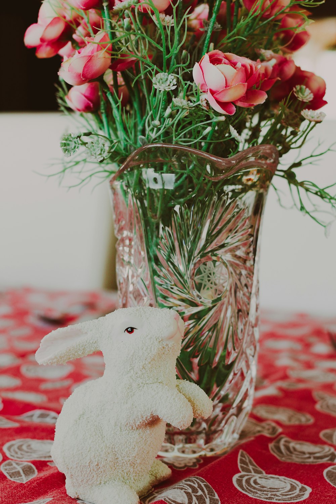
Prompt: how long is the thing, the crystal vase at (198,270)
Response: 211 mm

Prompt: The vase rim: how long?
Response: 101 mm

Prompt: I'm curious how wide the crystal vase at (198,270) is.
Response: 96 mm

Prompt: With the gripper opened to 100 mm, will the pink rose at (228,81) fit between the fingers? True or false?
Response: True

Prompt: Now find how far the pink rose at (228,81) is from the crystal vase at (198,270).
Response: 134 mm

